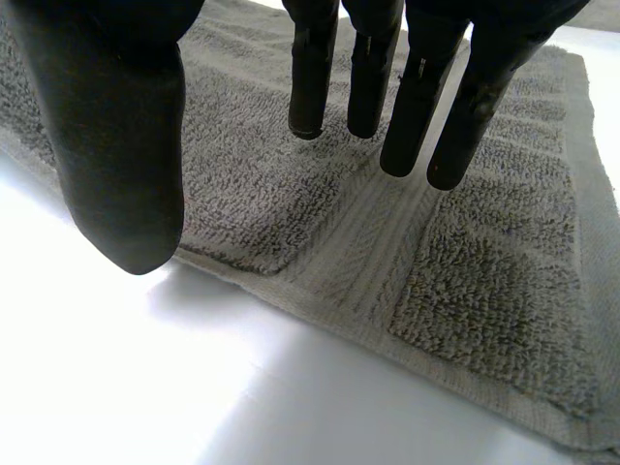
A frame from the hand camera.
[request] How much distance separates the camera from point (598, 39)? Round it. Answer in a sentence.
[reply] Point (598, 39) appears at a camera distance of 52 cm.
